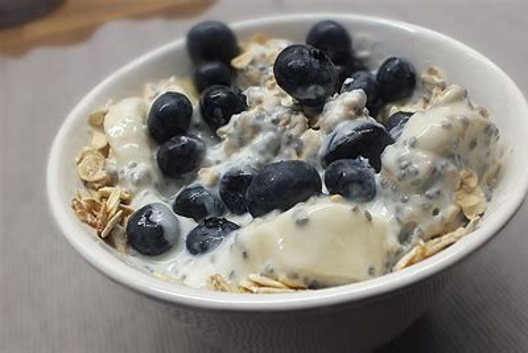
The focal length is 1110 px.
Q: Along the viewing direction, how far away is the bowl rim?
Options: 6 inches | 10 inches
A: 10 inches
Q: Depth to the blueberry at (281, 187), please.
Options: 19 inches | 11 inches
A: 11 inches
